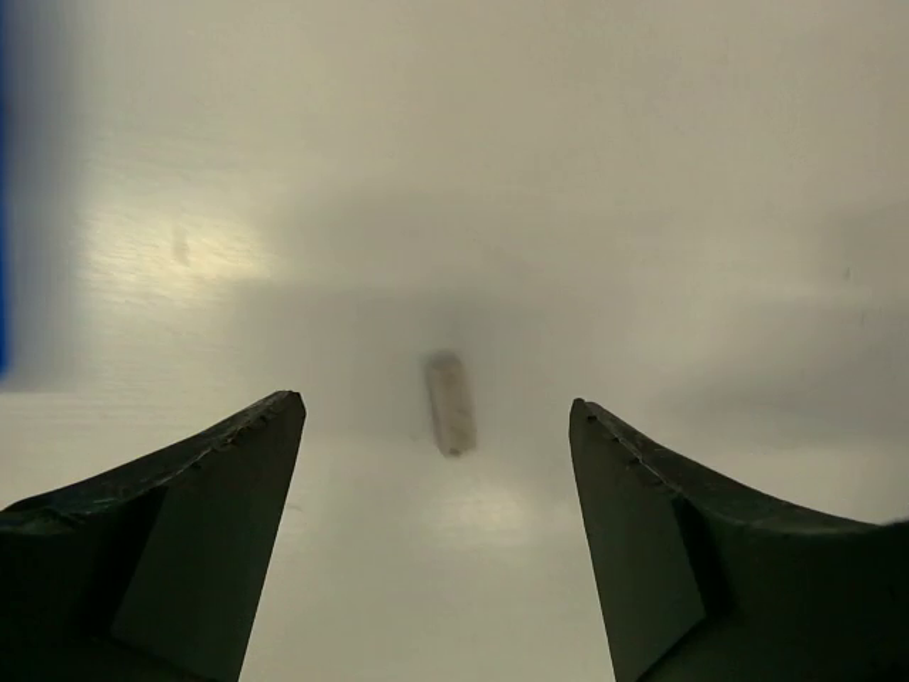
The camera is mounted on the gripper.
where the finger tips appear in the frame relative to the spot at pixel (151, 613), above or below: above
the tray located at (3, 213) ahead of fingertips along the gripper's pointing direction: 12.6 centimetres
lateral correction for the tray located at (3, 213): left
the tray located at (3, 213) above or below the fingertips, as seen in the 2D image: above
